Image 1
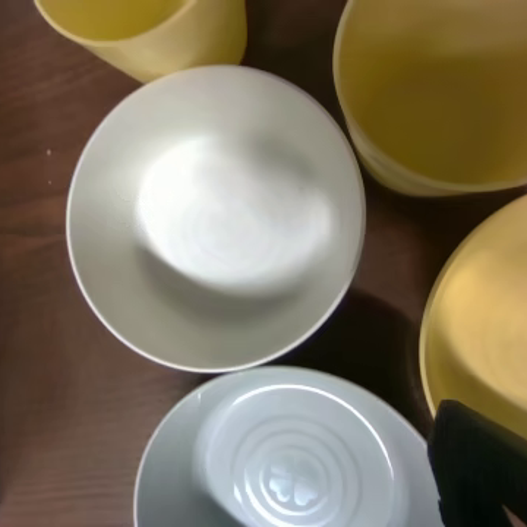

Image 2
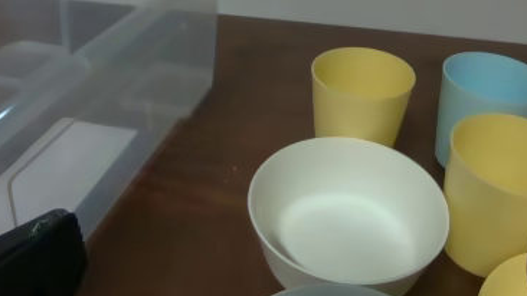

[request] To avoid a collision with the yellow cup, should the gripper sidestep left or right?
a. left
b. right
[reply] a
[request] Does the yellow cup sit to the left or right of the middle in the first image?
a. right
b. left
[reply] b
